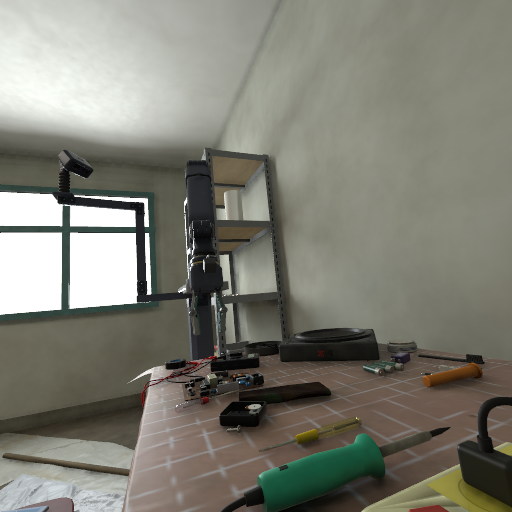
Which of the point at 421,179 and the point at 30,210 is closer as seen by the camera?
the point at 421,179

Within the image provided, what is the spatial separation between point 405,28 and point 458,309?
853mm

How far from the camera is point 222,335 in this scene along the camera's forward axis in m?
1.48

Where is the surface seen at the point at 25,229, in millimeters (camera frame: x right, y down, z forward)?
(-2174, -250, 2682)

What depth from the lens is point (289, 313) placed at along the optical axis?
5.299 feet

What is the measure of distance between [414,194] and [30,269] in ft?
10.48

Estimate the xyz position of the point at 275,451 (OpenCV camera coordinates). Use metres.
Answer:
(0.022, 0.221, 0.321)

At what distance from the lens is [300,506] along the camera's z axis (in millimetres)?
233

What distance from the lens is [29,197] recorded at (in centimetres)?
278.3

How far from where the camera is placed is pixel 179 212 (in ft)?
10.84

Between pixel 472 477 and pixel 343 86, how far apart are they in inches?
50.33

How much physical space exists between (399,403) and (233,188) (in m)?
1.99

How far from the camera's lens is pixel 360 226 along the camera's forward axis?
3.531ft

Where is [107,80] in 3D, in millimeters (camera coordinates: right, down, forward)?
(-1058, -1250, 2026)

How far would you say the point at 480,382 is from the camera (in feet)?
1.56

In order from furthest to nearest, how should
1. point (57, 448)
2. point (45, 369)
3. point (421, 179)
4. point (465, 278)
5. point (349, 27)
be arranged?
point (45, 369), point (57, 448), point (349, 27), point (421, 179), point (465, 278)

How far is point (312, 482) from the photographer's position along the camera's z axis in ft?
0.76

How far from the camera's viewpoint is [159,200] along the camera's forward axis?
127.77 inches

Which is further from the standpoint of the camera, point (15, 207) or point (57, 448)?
point (15, 207)

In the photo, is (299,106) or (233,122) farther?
(233,122)

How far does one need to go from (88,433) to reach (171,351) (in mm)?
958

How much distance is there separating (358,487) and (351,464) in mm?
24

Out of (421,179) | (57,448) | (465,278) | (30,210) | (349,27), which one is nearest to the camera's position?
(465,278)
